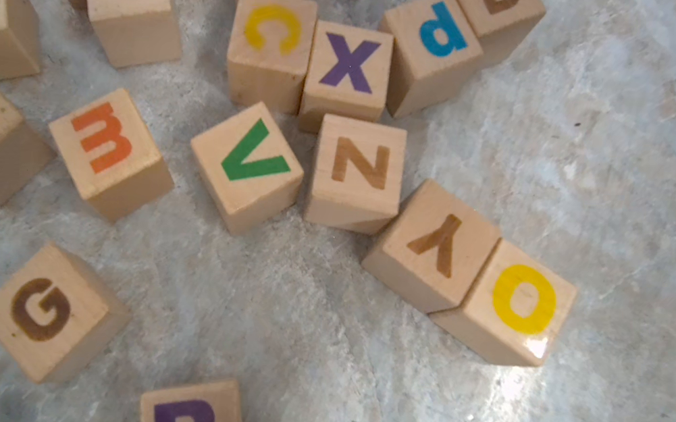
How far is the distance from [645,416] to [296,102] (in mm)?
172

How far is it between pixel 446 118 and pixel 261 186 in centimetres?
9.4

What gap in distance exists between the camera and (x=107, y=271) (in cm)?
16.1

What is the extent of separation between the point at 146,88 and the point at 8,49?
2.06 inches

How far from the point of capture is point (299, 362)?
167 millimetres

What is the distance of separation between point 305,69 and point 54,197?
108mm

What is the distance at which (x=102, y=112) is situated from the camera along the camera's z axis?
0.482 ft

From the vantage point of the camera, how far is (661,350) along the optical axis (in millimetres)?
195

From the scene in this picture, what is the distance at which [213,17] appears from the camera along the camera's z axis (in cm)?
19.7

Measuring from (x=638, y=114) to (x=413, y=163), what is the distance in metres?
0.10

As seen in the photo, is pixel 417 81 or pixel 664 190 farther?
pixel 664 190

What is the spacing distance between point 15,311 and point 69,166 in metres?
0.05

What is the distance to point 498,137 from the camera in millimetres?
207

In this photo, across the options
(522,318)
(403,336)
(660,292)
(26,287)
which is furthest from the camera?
(660,292)

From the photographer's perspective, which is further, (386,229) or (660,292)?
(660,292)

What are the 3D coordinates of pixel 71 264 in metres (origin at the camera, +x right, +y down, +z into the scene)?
(-0.086, 0.016, 0.134)

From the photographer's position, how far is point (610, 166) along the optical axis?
21.3cm

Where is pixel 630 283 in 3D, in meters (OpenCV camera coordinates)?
(0.114, 0.027, 0.200)

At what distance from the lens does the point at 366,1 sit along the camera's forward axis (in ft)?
0.70

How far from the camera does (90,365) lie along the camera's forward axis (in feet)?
0.50

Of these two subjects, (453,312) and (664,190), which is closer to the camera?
(453,312)

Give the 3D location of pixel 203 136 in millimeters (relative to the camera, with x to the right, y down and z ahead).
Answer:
(-47, -24, 151)

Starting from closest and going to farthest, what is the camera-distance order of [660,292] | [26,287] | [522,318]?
1. [26,287]
2. [522,318]
3. [660,292]
